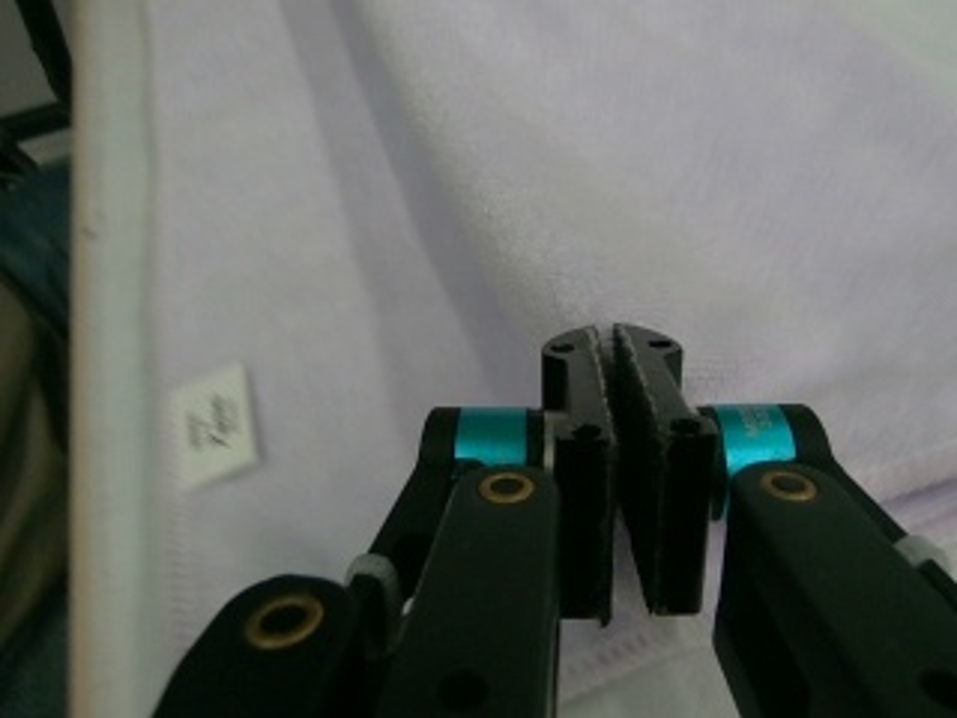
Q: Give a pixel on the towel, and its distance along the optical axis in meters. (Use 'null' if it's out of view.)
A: 802,180, 0.18 meters
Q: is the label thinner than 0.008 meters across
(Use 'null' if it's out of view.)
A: no
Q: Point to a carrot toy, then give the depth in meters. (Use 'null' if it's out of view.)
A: null
